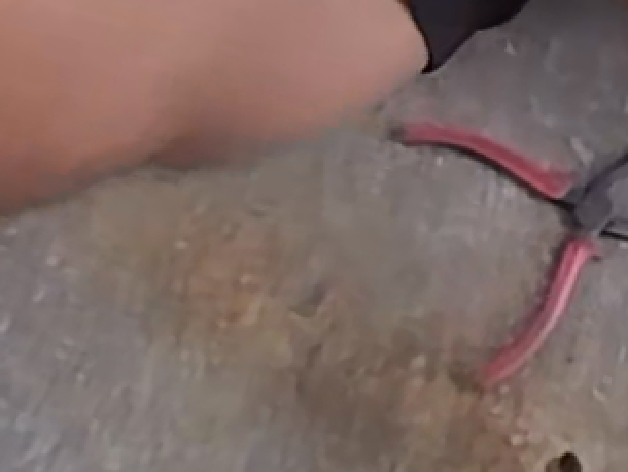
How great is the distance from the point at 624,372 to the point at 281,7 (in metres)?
0.369

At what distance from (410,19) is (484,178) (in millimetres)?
330

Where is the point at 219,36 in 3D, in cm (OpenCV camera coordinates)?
(-1.8, -3.8, 23.3)

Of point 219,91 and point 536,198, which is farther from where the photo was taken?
point 536,198

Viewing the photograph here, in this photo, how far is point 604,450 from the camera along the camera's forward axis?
551 mm

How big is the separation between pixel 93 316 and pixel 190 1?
1.250ft

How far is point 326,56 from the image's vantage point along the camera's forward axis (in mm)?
256

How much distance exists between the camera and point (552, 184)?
58.7 cm

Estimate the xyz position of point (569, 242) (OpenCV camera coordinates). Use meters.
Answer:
(0.123, 0.003, 0.578)

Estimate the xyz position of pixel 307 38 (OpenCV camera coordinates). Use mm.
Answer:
(-1, -41, 250)

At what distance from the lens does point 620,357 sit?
0.563 meters

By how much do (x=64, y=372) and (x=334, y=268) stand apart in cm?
13.3

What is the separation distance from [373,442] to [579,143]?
180 mm

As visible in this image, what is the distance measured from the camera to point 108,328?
23.19 inches

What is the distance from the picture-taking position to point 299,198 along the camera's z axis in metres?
0.604

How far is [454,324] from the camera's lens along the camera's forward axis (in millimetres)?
575

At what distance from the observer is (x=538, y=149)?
605 millimetres

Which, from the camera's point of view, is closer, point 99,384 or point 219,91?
point 219,91

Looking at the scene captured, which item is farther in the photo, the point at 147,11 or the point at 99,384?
the point at 99,384

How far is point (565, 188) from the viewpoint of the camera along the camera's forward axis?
58.7 centimetres

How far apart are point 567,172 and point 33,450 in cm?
28.2
